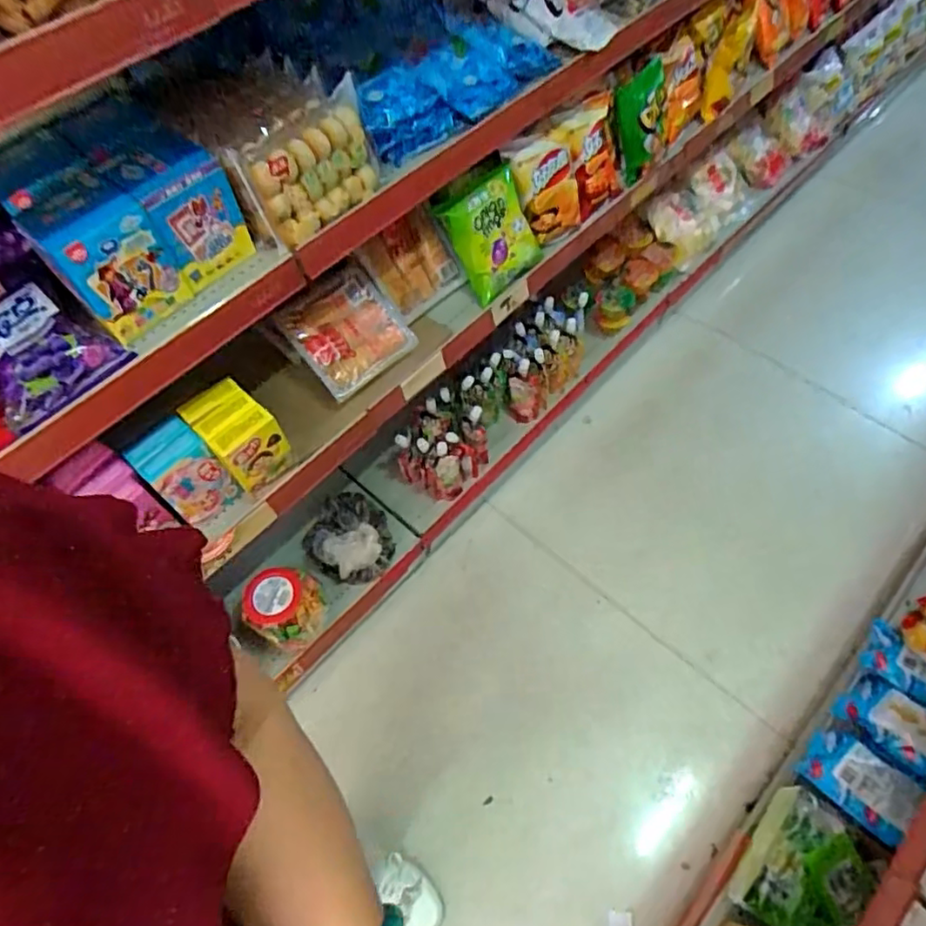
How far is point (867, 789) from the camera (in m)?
0.943
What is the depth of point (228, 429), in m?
0.839
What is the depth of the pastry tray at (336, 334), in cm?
98.1
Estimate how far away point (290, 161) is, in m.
0.728
